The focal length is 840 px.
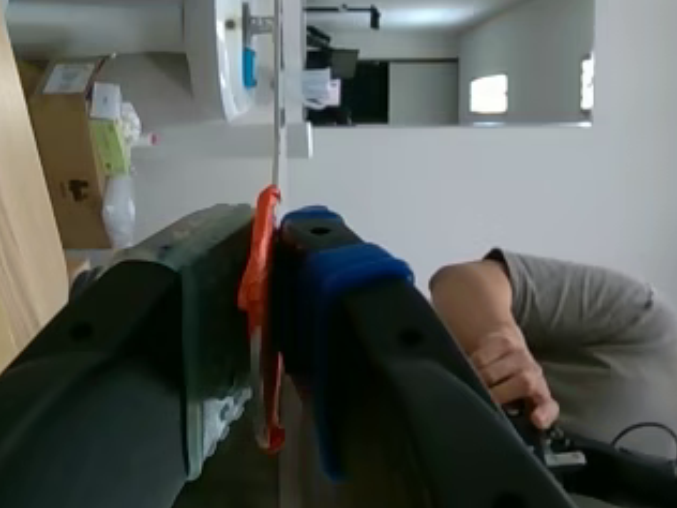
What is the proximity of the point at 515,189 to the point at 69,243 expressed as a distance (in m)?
1.256

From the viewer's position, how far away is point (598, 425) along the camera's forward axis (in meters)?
1.005

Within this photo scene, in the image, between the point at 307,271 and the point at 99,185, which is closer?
the point at 307,271

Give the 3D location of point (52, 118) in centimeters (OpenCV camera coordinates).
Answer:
(-69.0, -32.7, 201.3)

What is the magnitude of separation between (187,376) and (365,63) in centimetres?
253.4

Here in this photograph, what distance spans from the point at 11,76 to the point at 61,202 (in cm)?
171.6

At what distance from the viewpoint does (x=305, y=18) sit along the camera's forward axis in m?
2.484

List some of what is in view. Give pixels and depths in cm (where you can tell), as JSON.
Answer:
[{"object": "person", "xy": [583, 354], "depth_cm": 101.1}, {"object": "paddle", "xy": [262, 262]}]

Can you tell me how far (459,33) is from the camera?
8.414ft

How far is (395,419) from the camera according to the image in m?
0.081

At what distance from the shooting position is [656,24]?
2.336 metres

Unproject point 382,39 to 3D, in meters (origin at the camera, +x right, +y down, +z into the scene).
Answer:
(0.135, -0.661, 2.554)

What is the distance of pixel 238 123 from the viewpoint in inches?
91.34

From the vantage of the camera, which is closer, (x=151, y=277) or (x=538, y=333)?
(x=151, y=277)

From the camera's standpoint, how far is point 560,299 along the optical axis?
38.68 inches

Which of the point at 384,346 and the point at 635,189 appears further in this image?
the point at 635,189

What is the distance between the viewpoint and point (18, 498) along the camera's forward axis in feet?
0.228

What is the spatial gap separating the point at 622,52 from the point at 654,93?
0.494ft
